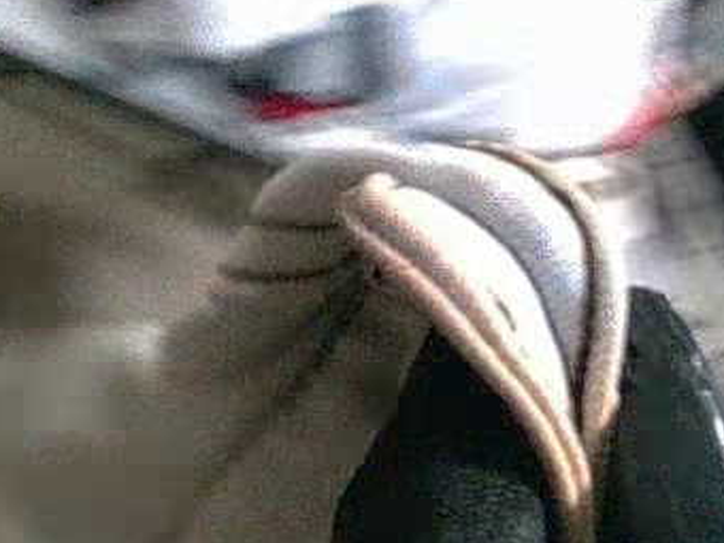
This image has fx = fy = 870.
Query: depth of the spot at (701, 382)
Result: 6.4 centimeters.
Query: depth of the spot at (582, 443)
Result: 6.2 centimeters.
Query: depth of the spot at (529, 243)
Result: 7.2 centimeters.
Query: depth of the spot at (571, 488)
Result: 6.1 centimeters.
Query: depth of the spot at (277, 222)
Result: 9.6 centimeters.
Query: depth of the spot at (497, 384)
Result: 6.3 centimeters.
